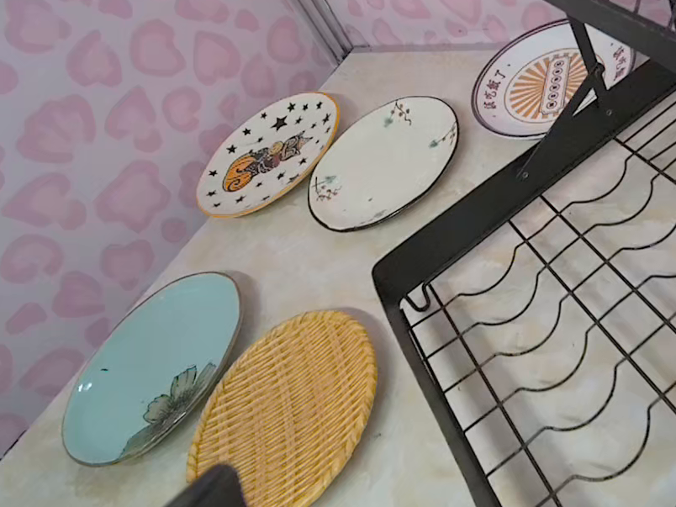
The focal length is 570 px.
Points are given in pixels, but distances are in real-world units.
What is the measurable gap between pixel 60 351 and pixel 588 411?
0.700m

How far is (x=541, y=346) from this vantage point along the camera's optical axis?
1.369 feet

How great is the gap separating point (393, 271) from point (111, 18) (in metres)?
0.538

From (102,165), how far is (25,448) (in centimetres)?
31.0

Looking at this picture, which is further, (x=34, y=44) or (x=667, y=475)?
(x=34, y=44)

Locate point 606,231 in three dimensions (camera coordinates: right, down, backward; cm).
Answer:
(21.9, -1.4, -43.2)

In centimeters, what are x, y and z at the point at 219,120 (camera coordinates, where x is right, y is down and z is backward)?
(-16.4, -18.9, -91.9)

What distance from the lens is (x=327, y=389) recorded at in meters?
0.535

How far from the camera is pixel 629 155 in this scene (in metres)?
0.460

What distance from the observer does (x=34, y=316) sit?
84.5 cm

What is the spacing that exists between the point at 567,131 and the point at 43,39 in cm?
63.0

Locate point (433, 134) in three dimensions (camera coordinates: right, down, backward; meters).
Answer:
(0.112, -0.131, -0.662)

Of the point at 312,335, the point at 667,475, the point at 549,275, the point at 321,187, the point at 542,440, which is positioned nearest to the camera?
the point at 667,475

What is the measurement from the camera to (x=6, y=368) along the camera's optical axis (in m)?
0.842

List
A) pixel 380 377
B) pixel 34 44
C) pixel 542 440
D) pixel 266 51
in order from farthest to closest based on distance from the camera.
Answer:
pixel 266 51 → pixel 34 44 → pixel 380 377 → pixel 542 440

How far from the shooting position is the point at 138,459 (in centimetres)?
63.8

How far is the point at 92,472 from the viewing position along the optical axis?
0.665 meters

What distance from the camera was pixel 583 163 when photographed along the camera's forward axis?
1.593ft

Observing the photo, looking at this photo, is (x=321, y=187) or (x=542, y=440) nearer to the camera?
(x=542, y=440)

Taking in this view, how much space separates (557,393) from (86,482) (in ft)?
1.550

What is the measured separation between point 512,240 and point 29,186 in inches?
23.37

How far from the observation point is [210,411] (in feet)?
1.929
